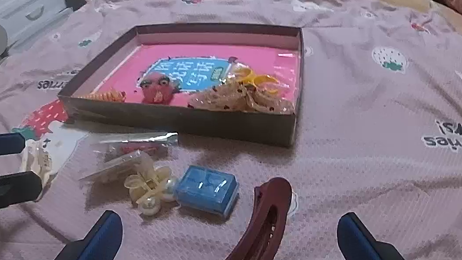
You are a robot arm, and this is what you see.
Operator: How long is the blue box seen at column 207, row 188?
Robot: 50 mm
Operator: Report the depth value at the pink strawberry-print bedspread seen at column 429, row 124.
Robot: 258 mm
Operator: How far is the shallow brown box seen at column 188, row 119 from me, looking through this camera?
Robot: 269 mm
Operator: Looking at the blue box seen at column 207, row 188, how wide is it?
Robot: 35 mm
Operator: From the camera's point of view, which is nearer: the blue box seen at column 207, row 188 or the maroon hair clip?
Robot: The maroon hair clip
